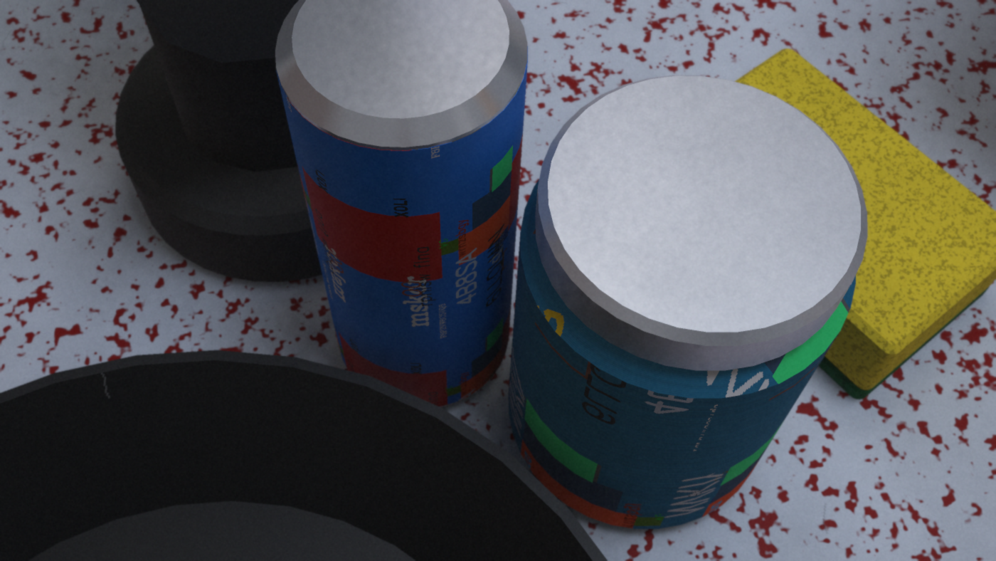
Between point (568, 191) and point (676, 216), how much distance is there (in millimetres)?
23

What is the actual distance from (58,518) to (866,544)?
226mm

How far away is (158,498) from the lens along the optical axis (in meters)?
0.301

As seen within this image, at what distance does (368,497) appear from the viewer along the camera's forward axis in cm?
29.5

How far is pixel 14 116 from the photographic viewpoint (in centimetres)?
37.9

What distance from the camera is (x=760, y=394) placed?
0.230 meters

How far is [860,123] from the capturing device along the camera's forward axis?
13.50 inches

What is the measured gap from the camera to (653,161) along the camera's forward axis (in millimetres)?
233

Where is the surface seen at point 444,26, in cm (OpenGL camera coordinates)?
(-1.1, 5.3, -22.4)

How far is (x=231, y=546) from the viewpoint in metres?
0.298

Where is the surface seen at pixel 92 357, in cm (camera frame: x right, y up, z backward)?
(-12.5, -2.4, -33.1)

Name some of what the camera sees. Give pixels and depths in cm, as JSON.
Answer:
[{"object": "jar", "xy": [676, 293], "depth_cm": 21.6}]

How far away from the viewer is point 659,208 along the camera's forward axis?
0.227 m

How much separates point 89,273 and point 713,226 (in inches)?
8.47

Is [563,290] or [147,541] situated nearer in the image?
[563,290]

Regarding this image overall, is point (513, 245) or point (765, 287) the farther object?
point (513, 245)

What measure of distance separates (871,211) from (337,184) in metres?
0.176

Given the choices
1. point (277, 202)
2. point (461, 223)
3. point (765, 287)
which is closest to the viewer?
point (765, 287)
